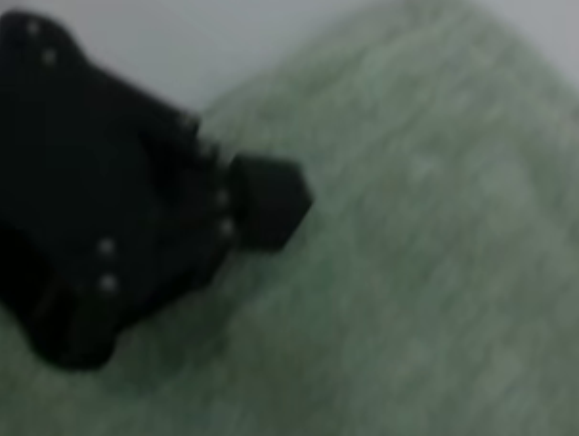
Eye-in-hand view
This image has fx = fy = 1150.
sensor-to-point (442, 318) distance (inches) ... 11
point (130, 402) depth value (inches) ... 11
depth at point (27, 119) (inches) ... 9
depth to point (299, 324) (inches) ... 11
